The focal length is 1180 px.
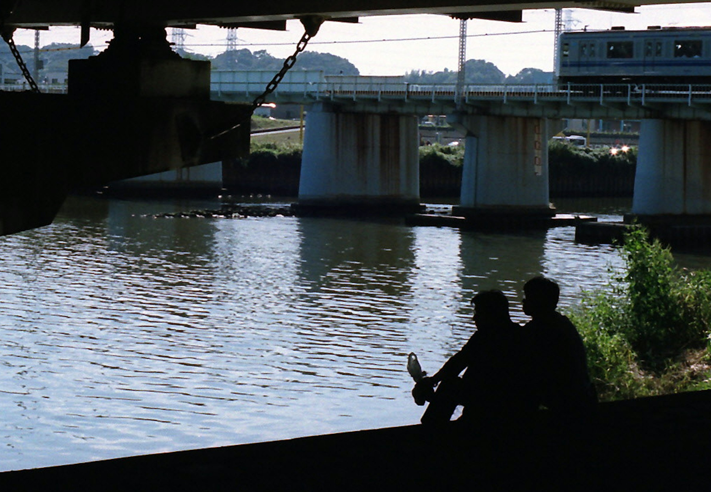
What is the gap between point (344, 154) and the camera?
68913 millimetres

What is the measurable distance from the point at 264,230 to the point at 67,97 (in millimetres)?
41995

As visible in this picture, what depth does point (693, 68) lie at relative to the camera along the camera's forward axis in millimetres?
55955

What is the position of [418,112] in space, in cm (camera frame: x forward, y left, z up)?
(6764, -361, 763)

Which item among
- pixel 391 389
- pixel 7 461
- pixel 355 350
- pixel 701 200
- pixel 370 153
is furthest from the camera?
pixel 370 153

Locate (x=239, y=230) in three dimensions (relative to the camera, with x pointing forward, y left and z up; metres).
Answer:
(53.40, 5.25, 0.69)

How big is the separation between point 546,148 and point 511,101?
136 inches

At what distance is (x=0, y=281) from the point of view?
109 ft

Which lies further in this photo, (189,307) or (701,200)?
(701,200)

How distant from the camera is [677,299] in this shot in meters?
21.1

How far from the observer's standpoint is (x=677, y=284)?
22036 mm

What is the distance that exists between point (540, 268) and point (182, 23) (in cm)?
2796

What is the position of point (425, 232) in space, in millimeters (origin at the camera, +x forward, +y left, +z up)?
(56268, -3318, 657)

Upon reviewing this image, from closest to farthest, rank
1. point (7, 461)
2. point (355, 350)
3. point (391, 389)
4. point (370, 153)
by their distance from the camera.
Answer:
point (7, 461)
point (391, 389)
point (355, 350)
point (370, 153)

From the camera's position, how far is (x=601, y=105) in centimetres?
5805

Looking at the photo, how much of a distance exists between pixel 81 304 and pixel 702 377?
16576mm

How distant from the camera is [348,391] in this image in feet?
67.9

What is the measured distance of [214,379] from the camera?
21429 mm

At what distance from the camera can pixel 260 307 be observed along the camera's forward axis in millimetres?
30878

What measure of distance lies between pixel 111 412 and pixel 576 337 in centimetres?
1366

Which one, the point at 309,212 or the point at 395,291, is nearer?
the point at 395,291

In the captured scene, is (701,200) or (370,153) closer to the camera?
(701,200)

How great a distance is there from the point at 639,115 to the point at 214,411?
4215cm
